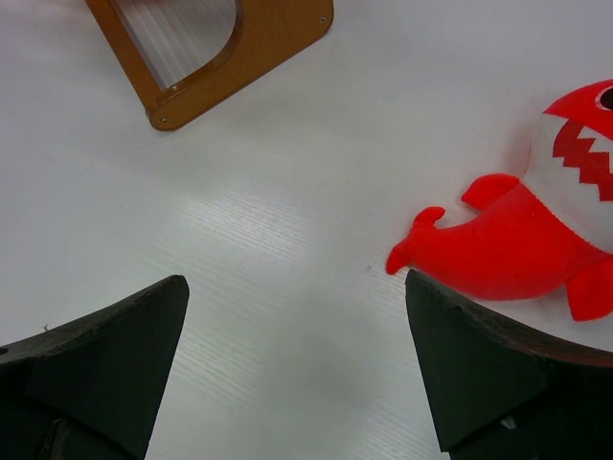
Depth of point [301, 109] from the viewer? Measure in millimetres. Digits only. 342
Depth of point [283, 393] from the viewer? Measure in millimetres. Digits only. 299
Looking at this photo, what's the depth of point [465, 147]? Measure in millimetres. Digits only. 316
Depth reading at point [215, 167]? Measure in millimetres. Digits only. 343
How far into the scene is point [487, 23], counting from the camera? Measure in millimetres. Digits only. 334
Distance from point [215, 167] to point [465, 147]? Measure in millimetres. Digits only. 219
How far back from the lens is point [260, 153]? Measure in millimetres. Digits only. 339
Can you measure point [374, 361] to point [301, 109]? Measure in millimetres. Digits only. 225
